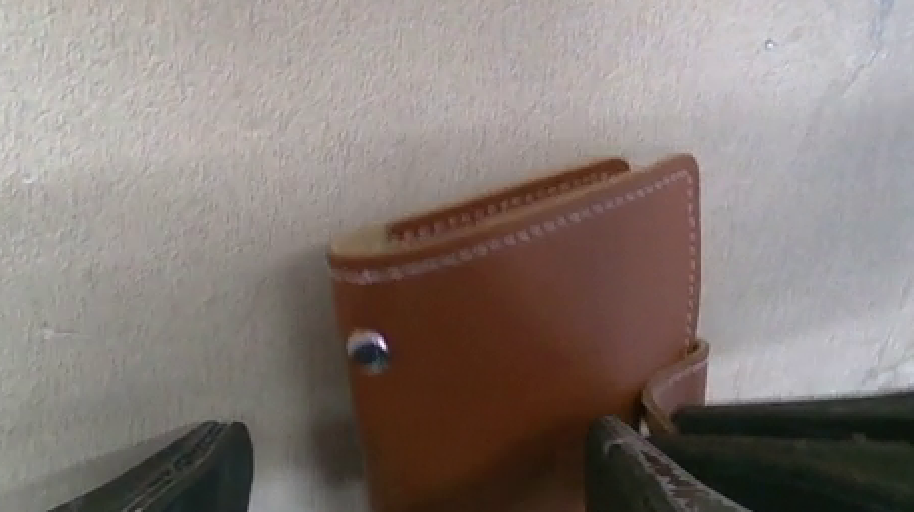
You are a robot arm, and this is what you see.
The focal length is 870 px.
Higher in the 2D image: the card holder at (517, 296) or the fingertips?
the card holder at (517, 296)

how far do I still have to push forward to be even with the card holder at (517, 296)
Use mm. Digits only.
14

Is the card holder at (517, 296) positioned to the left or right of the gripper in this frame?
right

